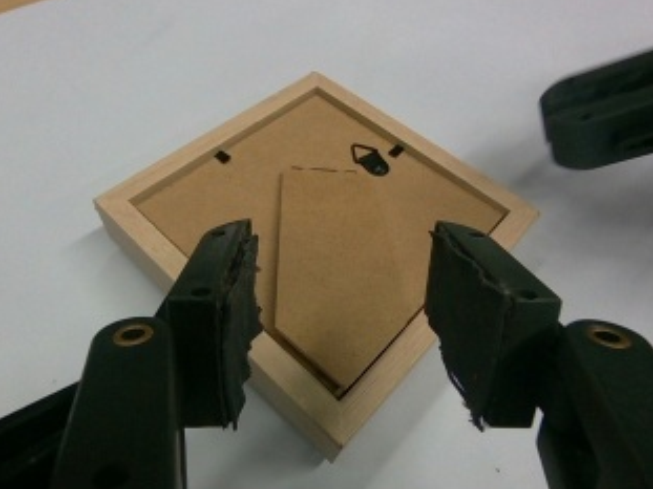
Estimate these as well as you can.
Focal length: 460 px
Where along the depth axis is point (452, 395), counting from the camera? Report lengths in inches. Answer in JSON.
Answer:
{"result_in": 6.6}
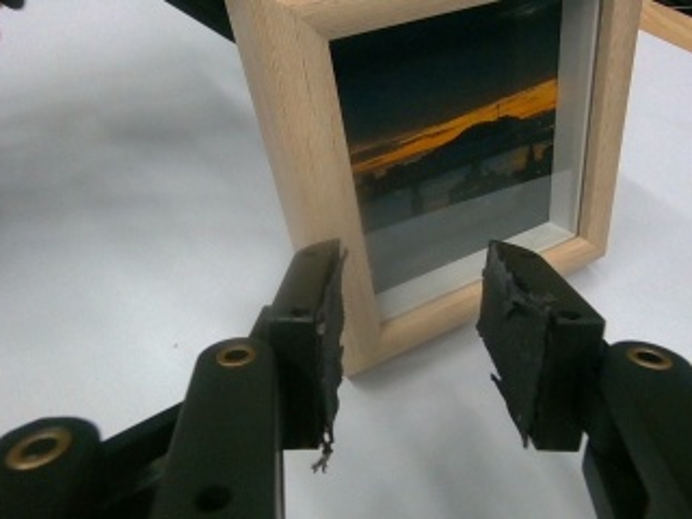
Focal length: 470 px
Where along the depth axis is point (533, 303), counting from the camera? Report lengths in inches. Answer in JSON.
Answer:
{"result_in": 3.1}
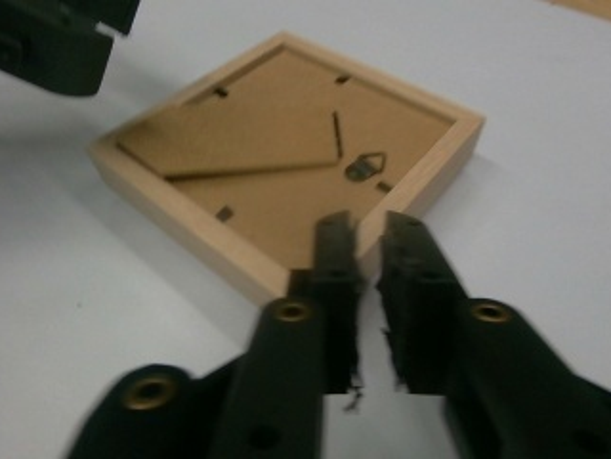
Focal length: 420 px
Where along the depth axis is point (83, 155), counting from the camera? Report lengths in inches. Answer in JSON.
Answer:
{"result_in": 8.6}
